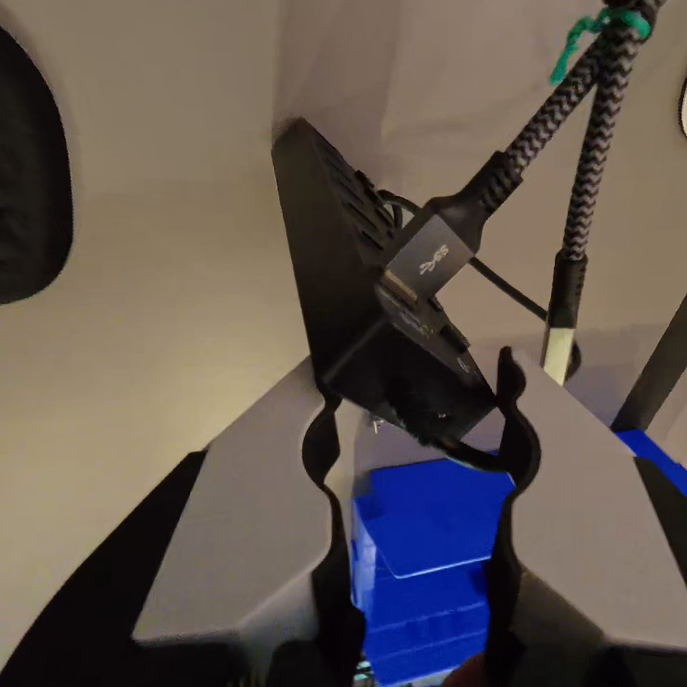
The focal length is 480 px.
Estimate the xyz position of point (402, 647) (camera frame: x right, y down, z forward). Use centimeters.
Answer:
(6.0, 30.2, 43.9)

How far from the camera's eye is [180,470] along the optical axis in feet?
0.301

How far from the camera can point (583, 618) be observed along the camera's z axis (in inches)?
2.20

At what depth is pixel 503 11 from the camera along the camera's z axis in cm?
22.2

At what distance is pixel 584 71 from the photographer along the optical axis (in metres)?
0.100

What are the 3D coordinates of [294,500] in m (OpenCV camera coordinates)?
(-0.008, 0.027, 0.081)

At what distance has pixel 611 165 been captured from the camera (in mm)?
266

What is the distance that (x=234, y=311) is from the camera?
288 mm

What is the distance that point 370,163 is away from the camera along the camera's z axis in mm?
251

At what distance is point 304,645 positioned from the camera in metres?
0.058

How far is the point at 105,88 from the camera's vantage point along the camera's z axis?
224 millimetres

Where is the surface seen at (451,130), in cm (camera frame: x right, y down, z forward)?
(5.6, -10.4, 24.7)
